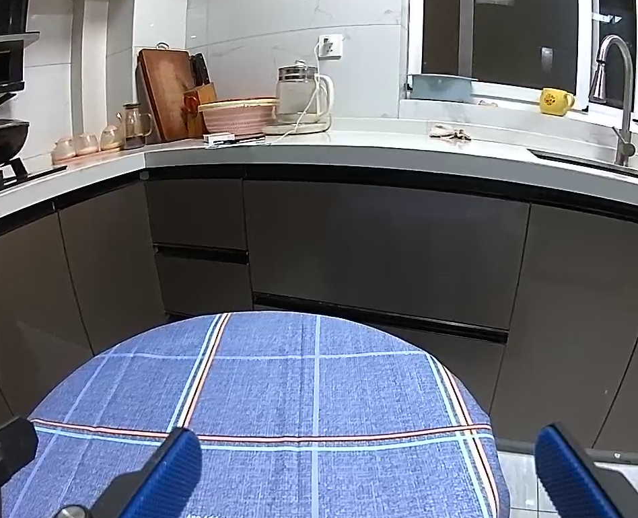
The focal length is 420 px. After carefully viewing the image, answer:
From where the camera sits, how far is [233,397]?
0.463 metres

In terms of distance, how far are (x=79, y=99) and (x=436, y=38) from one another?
1363mm

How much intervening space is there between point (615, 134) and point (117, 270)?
5.258 ft

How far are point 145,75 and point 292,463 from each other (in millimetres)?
1475

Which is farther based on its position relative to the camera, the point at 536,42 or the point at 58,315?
the point at 536,42

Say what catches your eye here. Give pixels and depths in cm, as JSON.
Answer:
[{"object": "bare tablecloth", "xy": [302, 402], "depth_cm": 45.3}]

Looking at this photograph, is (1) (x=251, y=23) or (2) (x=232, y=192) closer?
(2) (x=232, y=192)

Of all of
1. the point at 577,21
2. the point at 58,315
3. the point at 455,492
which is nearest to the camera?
the point at 455,492

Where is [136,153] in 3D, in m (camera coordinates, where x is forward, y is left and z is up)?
(1.090, 0.529, 0.314)

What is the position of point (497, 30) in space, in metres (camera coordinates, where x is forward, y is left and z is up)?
(1.242, -0.608, 0.856)

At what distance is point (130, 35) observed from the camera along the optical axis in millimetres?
1303

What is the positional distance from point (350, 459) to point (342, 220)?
649 mm

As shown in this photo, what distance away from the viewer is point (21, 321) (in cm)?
78.6

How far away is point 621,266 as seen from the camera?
0.723 meters

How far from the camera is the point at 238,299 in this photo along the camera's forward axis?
115.6 cm

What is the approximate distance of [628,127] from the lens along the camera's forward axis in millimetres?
989

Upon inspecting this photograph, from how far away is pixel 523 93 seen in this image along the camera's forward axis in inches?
49.91

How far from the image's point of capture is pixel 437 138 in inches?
48.03
